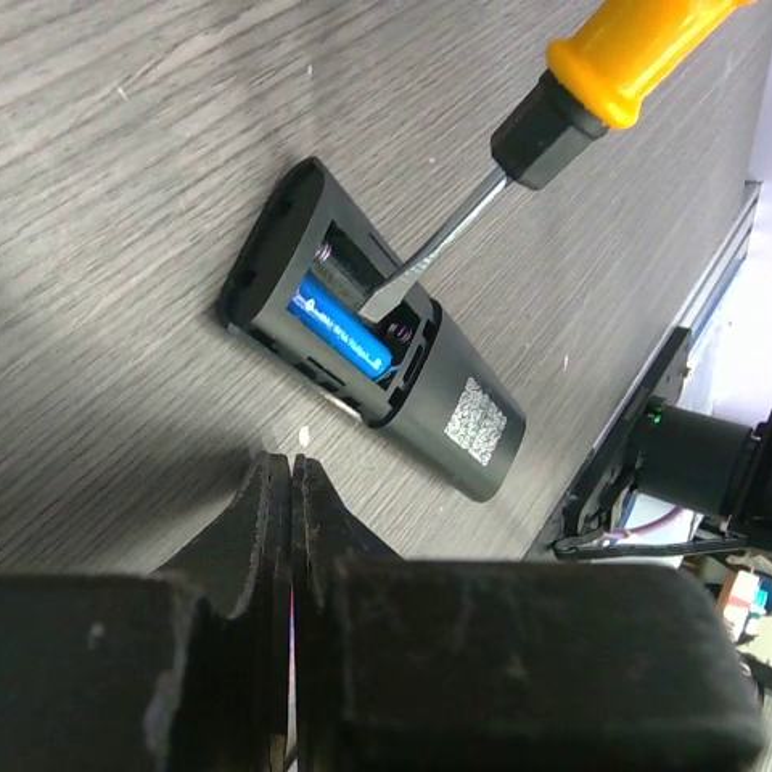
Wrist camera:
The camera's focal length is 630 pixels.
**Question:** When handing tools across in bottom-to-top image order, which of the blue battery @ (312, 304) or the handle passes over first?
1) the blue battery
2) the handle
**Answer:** 1) the blue battery

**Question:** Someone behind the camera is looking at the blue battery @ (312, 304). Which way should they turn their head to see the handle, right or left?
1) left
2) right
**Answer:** 2) right

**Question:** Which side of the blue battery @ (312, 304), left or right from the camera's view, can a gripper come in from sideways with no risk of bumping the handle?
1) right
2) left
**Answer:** 2) left

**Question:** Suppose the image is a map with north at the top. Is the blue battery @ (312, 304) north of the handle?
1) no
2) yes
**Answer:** 1) no

